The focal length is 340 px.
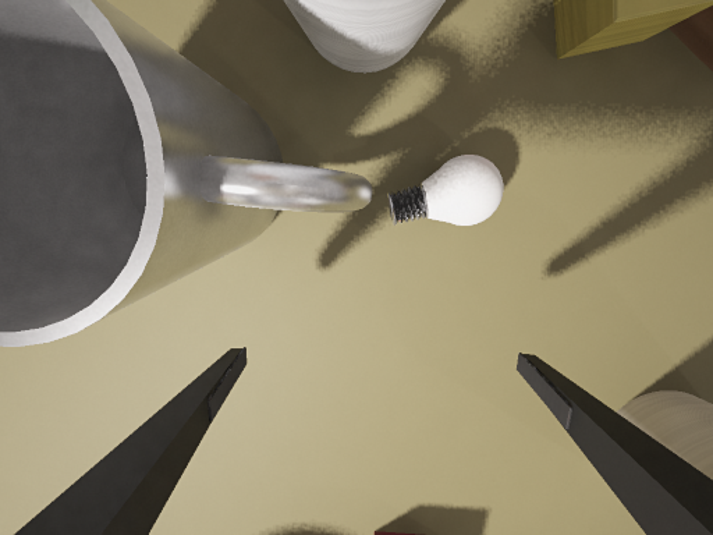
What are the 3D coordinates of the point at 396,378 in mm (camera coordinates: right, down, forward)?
(20, 55, 170)

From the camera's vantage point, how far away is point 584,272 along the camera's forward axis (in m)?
0.156

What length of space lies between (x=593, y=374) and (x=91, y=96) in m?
0.237

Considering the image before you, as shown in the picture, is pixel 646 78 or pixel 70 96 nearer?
pixel 70 96

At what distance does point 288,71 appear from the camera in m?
0.139

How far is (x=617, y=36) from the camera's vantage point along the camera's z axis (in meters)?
0.121

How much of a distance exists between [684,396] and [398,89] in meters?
0.193

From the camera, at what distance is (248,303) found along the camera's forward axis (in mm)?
162

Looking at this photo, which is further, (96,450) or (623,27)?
(96,450)

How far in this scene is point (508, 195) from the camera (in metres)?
0.149

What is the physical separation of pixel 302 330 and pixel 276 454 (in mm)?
72

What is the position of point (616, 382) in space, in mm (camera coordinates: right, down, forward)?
(127, 56, 169)

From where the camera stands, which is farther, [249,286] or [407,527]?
[407,527]

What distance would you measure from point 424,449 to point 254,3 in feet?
0.707

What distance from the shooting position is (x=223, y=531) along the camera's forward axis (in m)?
0.193

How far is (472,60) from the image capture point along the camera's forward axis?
137 mm

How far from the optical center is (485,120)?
14.2cm
